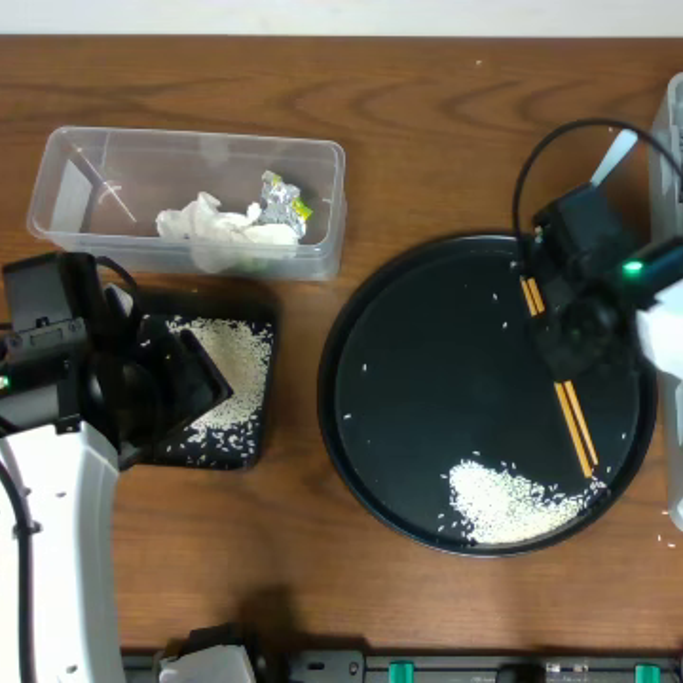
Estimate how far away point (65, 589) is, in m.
0.430
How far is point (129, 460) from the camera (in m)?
0.696
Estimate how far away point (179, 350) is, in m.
0.671
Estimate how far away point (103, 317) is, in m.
0.588
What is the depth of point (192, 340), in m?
0.698
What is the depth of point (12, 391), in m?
0.488
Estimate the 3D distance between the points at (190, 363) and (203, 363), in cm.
2.1
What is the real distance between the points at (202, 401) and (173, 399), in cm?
2.2
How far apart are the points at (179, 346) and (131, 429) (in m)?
0.078
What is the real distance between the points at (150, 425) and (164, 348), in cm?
6.4
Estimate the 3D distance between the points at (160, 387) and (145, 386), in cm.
2.6
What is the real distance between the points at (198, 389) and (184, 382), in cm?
1.2
